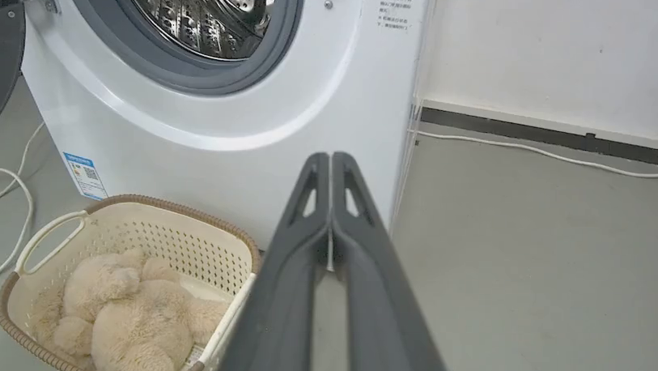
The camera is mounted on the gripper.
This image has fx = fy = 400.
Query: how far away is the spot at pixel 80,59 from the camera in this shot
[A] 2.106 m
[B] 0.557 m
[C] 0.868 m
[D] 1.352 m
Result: B
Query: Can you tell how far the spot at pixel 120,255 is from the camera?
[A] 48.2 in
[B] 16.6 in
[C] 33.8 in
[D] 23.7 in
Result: D
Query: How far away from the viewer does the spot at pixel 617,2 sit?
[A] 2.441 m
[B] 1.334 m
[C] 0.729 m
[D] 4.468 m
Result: C
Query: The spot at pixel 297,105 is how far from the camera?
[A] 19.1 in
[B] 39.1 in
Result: A
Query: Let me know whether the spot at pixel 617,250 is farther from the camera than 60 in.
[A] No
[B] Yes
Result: A
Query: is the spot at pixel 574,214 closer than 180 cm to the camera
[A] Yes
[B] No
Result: A
